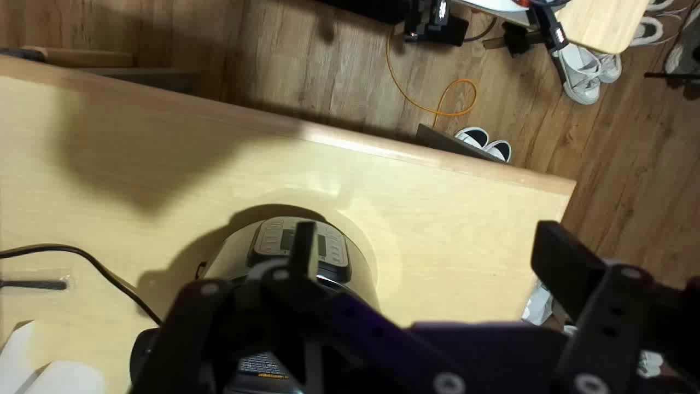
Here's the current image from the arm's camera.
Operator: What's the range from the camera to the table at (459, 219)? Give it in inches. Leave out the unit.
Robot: 26.6
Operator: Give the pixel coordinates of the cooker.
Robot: (355, 259)
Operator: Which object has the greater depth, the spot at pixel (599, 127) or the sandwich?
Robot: Sandwich not visible.
